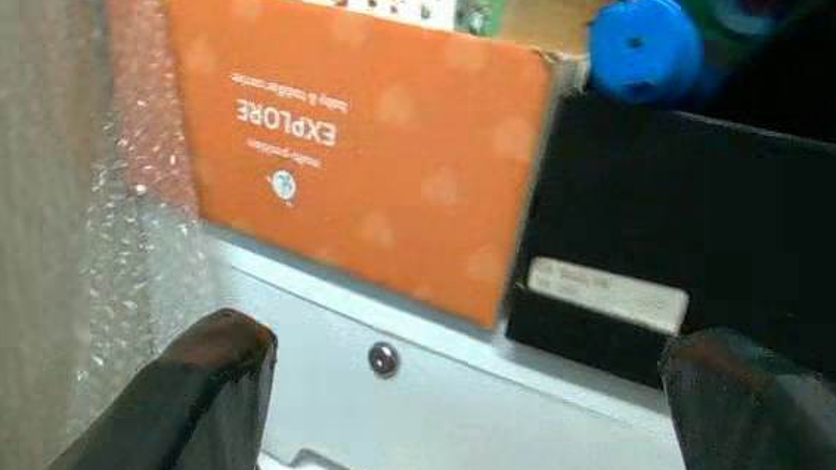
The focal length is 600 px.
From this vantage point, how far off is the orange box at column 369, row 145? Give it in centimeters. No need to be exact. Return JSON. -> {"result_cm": 31}
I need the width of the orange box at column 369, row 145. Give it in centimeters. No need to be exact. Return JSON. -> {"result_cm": 13}
